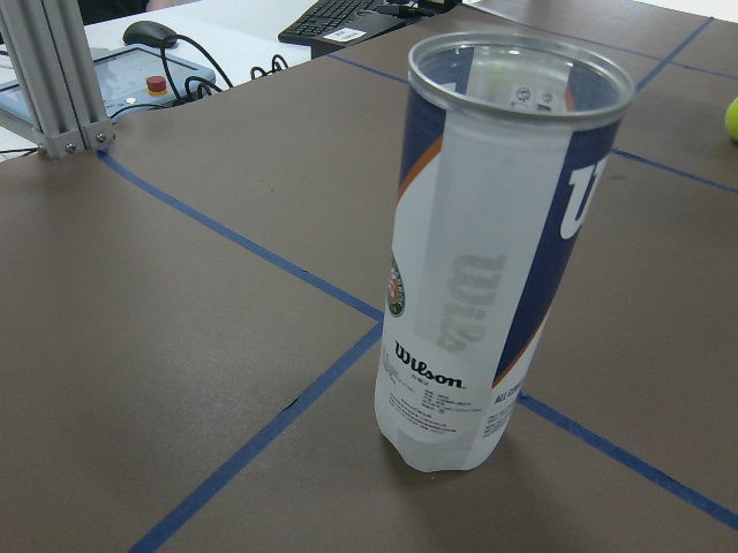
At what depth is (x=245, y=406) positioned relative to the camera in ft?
1.062

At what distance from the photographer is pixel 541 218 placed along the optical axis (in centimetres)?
17.8

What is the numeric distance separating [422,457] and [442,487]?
0.078 feet

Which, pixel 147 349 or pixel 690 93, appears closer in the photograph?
pixel 147 349

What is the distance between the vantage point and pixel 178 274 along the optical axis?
411 millimetres

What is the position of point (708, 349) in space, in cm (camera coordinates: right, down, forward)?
(24.3, 5.1, 38.2)

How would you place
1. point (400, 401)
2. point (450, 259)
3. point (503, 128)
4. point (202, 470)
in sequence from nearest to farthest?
point (503, 128) → point (450, 259) → point (400, 401) → point (202, 470)

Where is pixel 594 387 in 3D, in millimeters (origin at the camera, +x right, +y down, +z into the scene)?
(147, 71, 350)

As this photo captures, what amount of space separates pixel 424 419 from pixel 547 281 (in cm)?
9.7

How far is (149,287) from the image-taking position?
39.8 centimetres

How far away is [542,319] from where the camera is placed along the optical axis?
22.5 centimetres

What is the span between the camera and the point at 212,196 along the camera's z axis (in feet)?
1.626

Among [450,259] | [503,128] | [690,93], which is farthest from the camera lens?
[690,93]

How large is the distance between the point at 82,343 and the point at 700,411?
1.320 ft

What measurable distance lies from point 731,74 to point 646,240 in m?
0.577

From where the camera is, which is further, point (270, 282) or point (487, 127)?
point (270, 282)

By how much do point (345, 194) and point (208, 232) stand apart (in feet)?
0.441

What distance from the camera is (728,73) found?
0.852 m

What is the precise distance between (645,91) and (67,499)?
836 millimetres

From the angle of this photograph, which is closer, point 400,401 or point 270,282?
point 400,401

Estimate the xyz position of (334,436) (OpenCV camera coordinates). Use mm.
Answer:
(-20, 92, 312)

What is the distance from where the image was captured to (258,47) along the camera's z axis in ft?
3.690

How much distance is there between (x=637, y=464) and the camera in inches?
12.13
